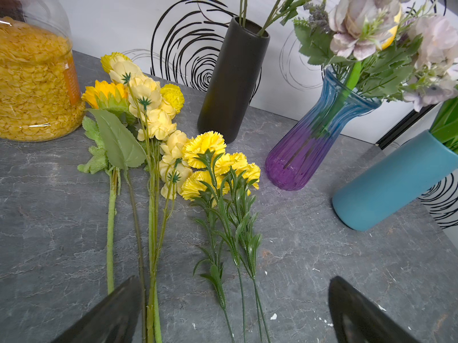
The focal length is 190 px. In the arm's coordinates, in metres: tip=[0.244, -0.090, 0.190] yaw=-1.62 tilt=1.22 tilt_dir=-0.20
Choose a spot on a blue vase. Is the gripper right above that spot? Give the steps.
Blue vase: pixel (422, 162)
Going straight down, the gripper lands at: (176, 323)
Offset right in the picture ≈ 0.331 m
Offset up in the picture ≈ 0.198 m
Picture right, in the arm's axes = (cos(yaw), sin(yaw)) = (cos(-1.62), sin(-1.62)) = (-0.049, -0.999)
Picture up, in the arm's axes = (-sin(yaw), cos(yaw)) = (0.999, -0.049)
Move = offset right × picture right + offset up × picture up = 0.331 × (-0.049, -0.999) + 0.198 × (0.999, -0.049) = (0.182, -0.340) m
Target = tip + move = (0.244, -0.090) + (0.182, -0.340) = (0.426, -0.430) m
Length of the move = √(0.182² + (-0.340)²) = 0.386 m
Lined up (within 0.02 m)? 0.386 ≥ 0.02, so no
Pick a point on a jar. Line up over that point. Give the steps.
Jar: pixel (23, 103)
Going straight down, the gripper lands at: (176, 323)
Offset right in the picture ≈ -0.246 m
Offset up in the picture ≈ 0.204 m
Picture right, in the arm's axes = (cos(yaw), sin(yaw)) = (cos(-1.62), sin(-1.62)) = (-0.049, -0.999)
Picture up, in the arm's axes = (-sin(yaw), cos(yaw)) = (0.999, -0.049)
Move = offset right × picture right + offset up × picture up = -0.246 × (-0.049, -0.999) + 0.204 × (0.999, -0.049) = (0.216, 0.236) m
Target = tip + move = (0.244, -0.090) + (0.216, 0.236) = (0.460, 0.146) m
Length of the move = √(0.216² + 0.236²) = 0.320 m
Lined up to begin with (within 0.02 m)? 0.320 ≥ 0.02, so no
